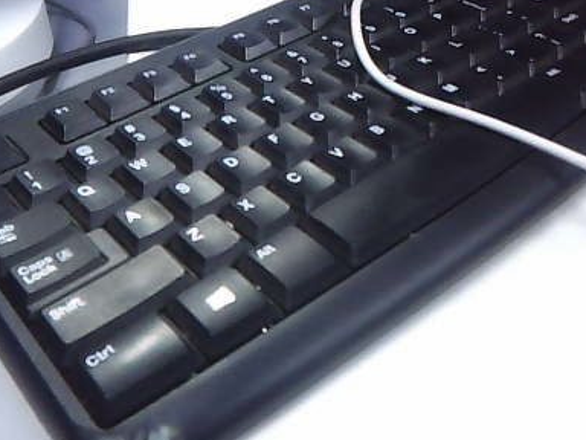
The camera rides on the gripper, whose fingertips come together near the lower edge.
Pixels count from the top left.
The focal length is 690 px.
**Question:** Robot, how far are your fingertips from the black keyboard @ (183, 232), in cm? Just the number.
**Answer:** 8.9

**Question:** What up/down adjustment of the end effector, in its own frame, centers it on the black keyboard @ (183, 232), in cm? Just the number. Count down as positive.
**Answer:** 2.6

